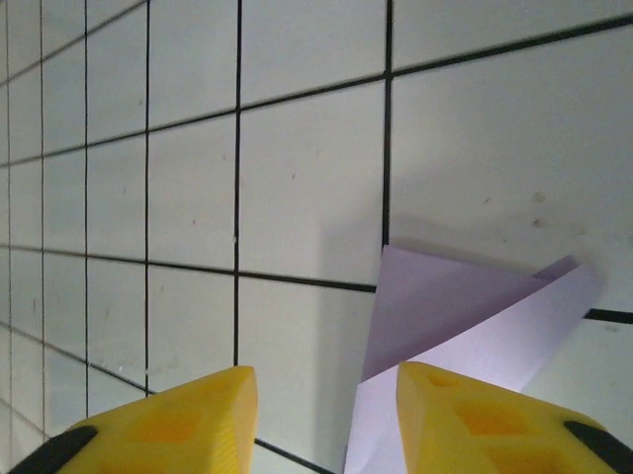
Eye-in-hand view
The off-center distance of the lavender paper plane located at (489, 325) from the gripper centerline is 7 centimeters to the right.
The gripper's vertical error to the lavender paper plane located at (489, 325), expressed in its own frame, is 3 centimeters down.
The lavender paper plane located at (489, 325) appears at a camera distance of 16 centimeters.
